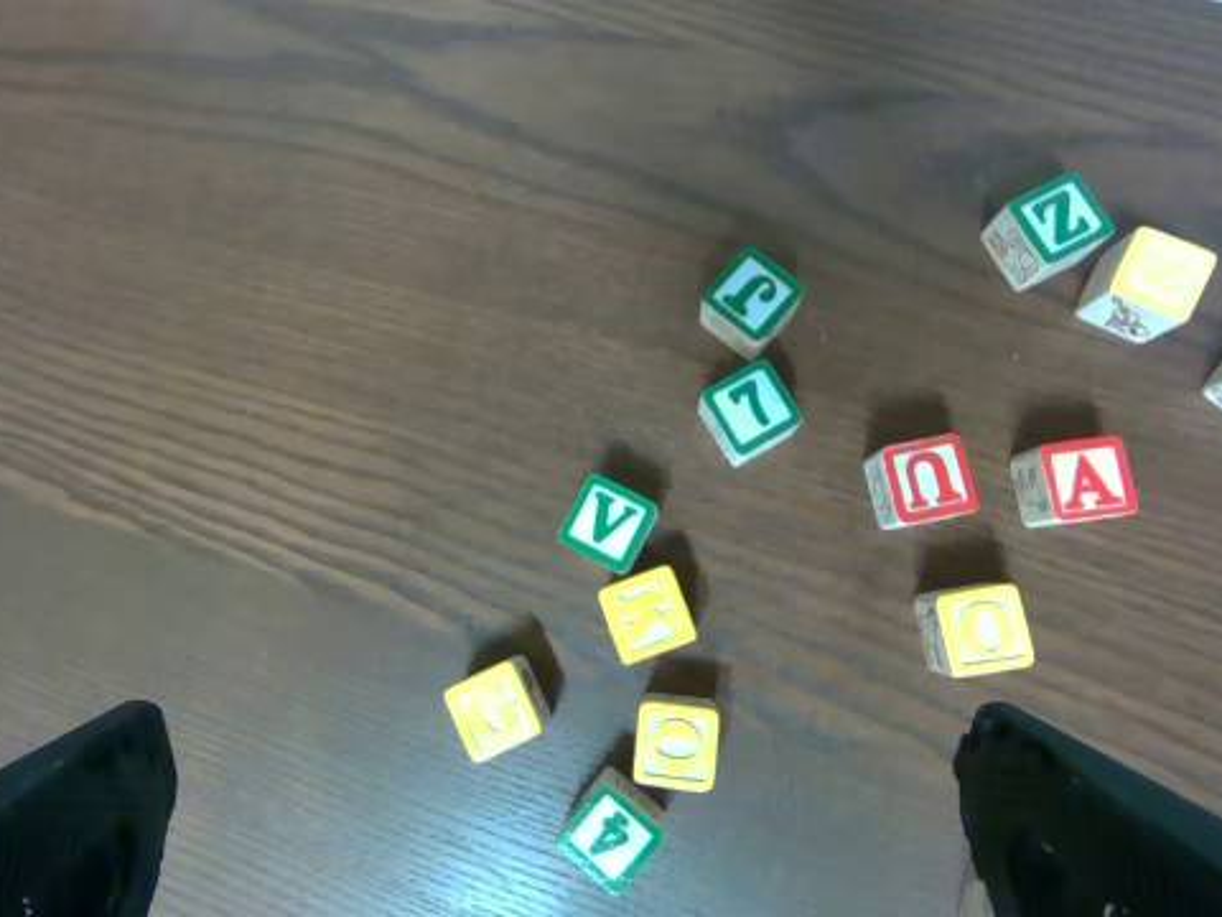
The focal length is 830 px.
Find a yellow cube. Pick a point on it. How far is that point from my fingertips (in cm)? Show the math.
Where the fingertips would meet: at (549, 752), depth ≈ 9.5 cm
Yellow cube: at (973, 622), depth ≈ 30.0 cm
Forward = object depth - fingertip depth = 30.0 - 9.5 = 20.5 cm
Right of the fingertips ≈ 15.2 cm
Down from the fingertips ≈ 2.6 cm
Distance = √(forward² + right² + down²) = √(20.5² + 15.2² + 2.6²) = 25.7 cm
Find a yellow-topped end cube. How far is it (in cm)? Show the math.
Location: (492, 701)
Edges: (459, 728), (538, 688)
Size in pixels = √((538 - 459)² + (728 - 688)²) = 89 px
Real size ≈ 3.4 cm
Depth = focal length × real size / size in pixels = 830 × 3.4 / 89 = 31.7 cm
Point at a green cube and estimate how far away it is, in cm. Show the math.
Location: (747, 406)
Edges: (714, 434), (788, 389)
Size in pixels = √((788 - 714)² + (434 - 389)²) = 87 px
Real size ≈ 3.4 cm
Depth = focal length × real size / size in pixels = 830 × 3.4 / 87 = 32.4 cm
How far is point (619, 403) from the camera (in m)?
0.360
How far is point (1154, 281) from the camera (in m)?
0.310
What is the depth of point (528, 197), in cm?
38.1
